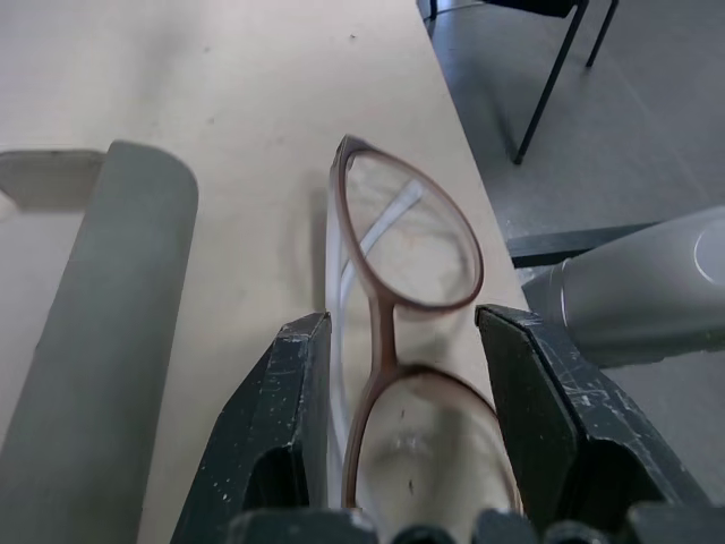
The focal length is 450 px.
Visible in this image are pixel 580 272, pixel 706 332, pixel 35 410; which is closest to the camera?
pixel 35 410

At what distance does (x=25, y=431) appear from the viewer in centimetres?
8.8

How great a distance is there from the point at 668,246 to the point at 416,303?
255mm

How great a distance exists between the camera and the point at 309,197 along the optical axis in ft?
0.474

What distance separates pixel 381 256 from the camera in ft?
0.442

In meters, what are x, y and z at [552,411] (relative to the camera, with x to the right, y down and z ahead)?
(0.029, 0.022, 0.069)

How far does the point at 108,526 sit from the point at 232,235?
0.080 m

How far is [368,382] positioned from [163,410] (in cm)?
5.1

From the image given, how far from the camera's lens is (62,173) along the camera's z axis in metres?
0.138

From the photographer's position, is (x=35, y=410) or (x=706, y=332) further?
(x=706, y=332)

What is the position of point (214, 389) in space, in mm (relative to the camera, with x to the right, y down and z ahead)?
(-37, 29, 111)

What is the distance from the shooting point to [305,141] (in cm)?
15.7

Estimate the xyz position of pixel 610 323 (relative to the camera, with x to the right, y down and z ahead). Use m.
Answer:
(0.186, 0.038, 0.335)

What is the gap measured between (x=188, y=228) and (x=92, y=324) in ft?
0.134

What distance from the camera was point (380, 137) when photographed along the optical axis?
0.159 meters

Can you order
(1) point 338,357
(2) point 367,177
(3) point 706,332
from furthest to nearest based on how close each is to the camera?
(3) point 706,332, (2) point 367,177, (1) point 338,357

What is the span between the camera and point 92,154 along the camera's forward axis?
0.137m

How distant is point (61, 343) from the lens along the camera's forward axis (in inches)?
3.82

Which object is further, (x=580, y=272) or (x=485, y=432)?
(x=580, y=272)

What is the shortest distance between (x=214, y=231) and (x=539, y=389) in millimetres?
103

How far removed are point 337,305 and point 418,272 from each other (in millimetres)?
26

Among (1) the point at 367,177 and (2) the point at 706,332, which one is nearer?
(1) the point at 367,177

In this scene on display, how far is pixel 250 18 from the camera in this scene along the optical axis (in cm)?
19.6
